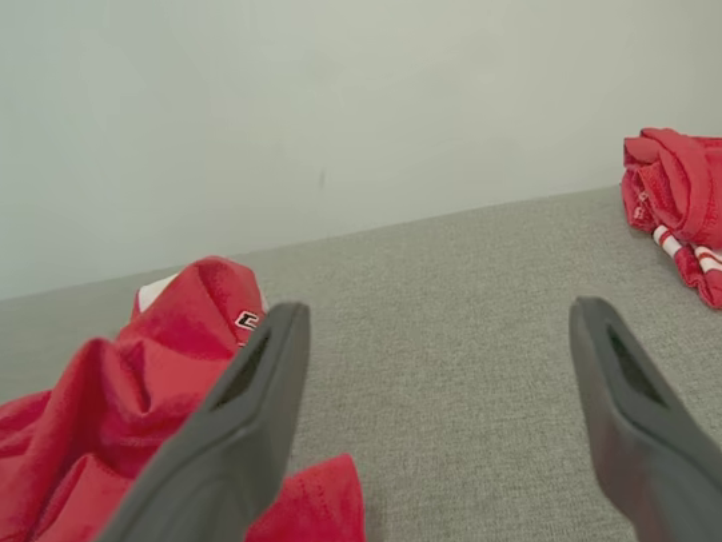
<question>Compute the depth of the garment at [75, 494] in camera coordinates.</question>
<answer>0.228 m</answer>
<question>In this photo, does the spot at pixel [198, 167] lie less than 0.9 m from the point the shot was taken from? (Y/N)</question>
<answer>Y</answer>
